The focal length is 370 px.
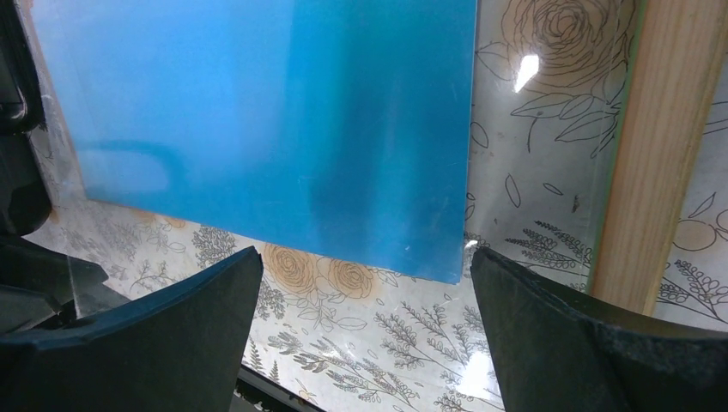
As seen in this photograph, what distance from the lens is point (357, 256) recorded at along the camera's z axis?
0.599ft

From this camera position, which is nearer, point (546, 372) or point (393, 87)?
point (546, 372)

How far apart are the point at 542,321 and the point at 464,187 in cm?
6.4

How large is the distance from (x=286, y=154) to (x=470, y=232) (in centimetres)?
9.5

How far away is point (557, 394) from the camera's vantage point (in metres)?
0.082

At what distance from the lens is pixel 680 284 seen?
0.122 meters

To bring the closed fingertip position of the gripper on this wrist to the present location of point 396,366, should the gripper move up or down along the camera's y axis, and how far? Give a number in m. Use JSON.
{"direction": "down", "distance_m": 0.067}

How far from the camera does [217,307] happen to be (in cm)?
10.7

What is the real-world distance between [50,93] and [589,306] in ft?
1.249

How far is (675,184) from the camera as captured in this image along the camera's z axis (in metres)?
0.100

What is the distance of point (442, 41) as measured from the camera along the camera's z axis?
0.420 ft

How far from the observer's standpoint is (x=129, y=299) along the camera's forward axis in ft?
1.144

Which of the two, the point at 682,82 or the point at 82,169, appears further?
the point at 82,169

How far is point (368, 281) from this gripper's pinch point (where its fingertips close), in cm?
4.5

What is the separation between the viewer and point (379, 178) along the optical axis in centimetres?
16.1

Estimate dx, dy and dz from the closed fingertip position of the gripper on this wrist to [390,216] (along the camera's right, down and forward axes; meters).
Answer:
(0.011, -0.015, 0.015)

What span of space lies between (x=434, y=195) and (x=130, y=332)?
0.111m

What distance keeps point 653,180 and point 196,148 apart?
0.215 meters

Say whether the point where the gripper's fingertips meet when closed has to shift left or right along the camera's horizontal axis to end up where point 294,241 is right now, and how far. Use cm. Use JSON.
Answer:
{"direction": "left", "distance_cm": 3.9}

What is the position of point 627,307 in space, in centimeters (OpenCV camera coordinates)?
(8.1, 3.0, 11.4)

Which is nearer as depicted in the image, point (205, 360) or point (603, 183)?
point (205, 360)

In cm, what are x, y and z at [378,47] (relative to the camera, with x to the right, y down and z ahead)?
(0.4, -6.2, 14.1)

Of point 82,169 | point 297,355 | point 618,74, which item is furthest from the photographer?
point 82,169

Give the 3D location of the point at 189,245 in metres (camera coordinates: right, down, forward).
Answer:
(-0.127, 0.025, 0.263)

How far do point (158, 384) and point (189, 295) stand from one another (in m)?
0.022

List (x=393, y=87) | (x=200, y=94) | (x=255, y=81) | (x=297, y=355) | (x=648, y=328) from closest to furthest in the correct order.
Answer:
(x=648, y=328)
(x=393, y=87)
(x=255, y=81)
(x=200, y=94)
(x=297, y=355)

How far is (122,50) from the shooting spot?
220mm
